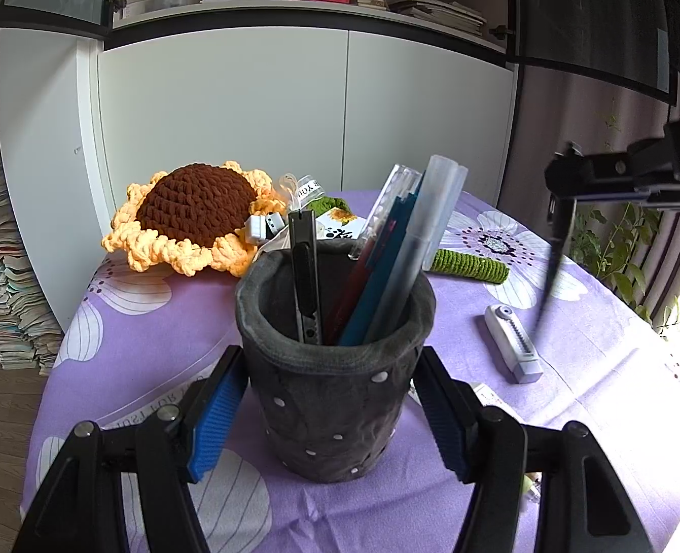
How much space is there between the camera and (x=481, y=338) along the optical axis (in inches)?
8.77

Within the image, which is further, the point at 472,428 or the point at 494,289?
the point at 494,289

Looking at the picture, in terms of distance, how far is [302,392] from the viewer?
0.086 metres

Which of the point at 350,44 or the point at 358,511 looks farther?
the point at 350,44

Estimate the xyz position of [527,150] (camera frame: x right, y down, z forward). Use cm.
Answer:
(57.2, -37.8, 76.5)

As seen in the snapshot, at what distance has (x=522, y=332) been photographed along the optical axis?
0.209 m

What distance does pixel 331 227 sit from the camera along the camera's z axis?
292 mm

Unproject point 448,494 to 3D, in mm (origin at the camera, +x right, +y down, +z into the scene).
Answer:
(56, 111, 123)

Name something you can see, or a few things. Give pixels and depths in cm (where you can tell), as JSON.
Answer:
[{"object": "dark grey pen holder", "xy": [338, 398], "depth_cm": 8.7}, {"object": "round tabletop", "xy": [612, 398]}]

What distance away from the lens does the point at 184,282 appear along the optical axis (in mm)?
264

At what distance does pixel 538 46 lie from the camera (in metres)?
0.546

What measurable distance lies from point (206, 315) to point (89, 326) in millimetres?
112

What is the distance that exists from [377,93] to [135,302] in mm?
616

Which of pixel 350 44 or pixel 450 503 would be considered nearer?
pixel 450 503

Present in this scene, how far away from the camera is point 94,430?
5.9 centimetres

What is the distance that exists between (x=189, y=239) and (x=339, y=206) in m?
0.183

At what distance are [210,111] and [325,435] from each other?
60.2cm

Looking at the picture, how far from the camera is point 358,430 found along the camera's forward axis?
0.101m
